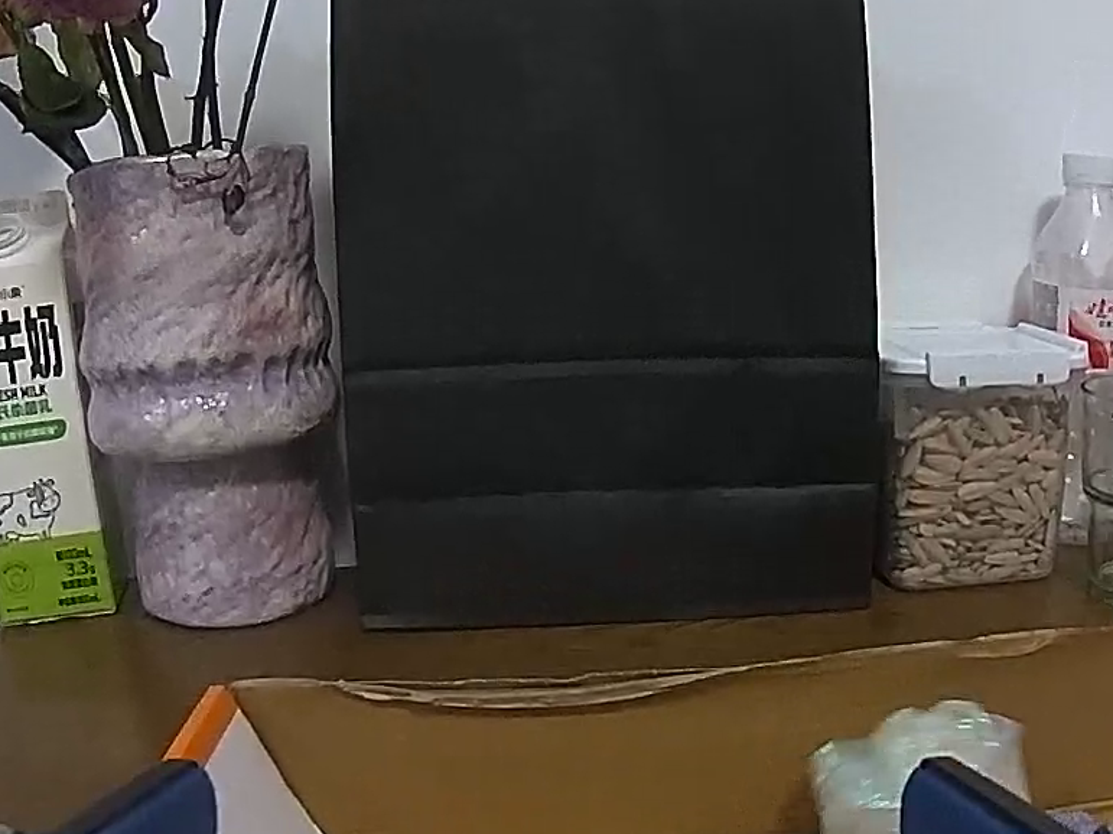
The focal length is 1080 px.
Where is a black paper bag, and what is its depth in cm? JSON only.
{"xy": [605, 163], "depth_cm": 48.1}
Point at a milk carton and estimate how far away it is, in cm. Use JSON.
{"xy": [3, 293], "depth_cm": 50.9}
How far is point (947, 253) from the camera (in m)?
0.594
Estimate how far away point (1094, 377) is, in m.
0.524
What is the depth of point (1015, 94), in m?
0.565
